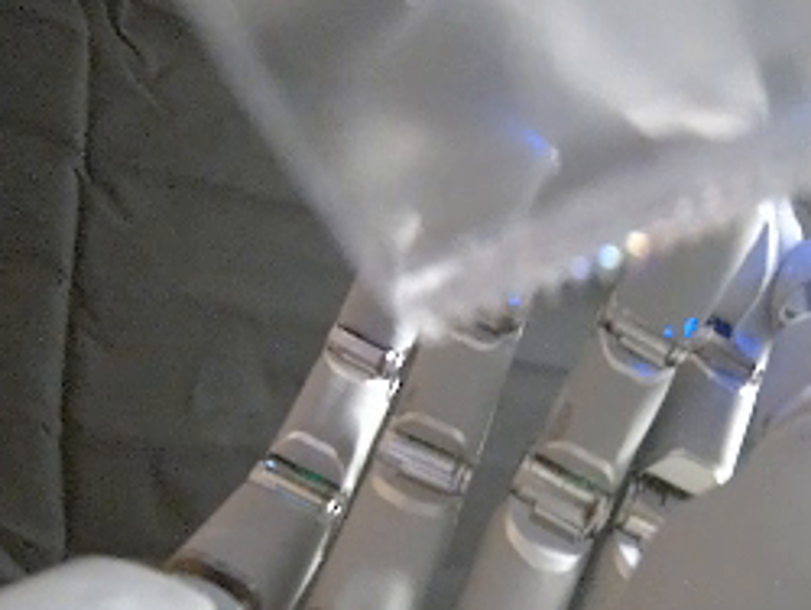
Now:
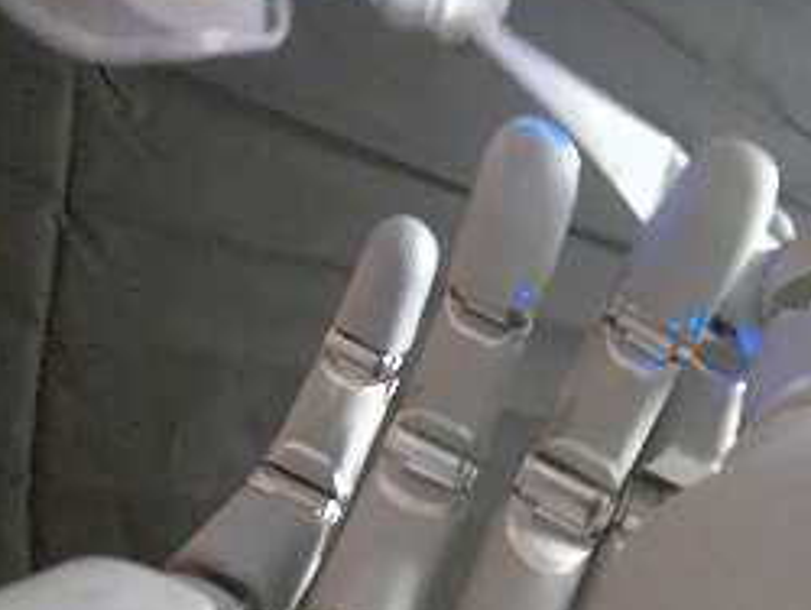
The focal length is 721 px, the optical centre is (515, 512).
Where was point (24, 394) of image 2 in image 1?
[52, 345]
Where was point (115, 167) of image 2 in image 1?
[132, 119]
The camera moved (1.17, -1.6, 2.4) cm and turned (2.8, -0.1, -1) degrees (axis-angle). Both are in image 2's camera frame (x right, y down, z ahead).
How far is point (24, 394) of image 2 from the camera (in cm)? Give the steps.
In image 1: (52, 345)
Lens distortion: small, but non-square pixels can throw off triangulation
Estimated depth ≈ 52.8 cm
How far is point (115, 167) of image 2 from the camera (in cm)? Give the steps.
In image 1: (132, 119)
Lens distortion: small, but non-square pixels can throw off triangulation
Estimated depth ≈ 52.3 cm
